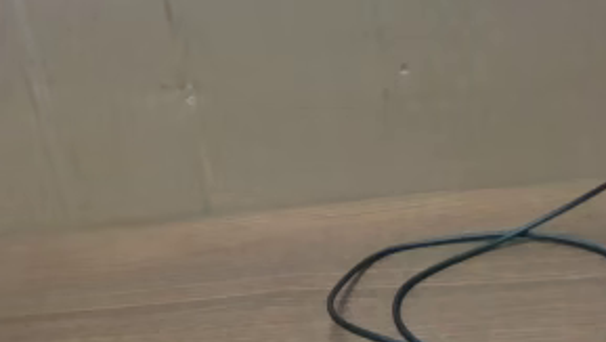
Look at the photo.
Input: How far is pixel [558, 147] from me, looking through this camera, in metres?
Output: 0.604 metres
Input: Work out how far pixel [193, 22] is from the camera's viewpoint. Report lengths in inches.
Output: 23.5 inches
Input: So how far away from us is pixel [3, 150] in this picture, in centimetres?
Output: 65.1 centimetres
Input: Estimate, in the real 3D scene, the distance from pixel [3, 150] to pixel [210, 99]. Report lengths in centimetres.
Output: 21.3 centimetres
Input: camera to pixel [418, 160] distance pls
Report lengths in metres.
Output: 0.619 metres
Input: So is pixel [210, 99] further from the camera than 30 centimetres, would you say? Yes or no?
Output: yes
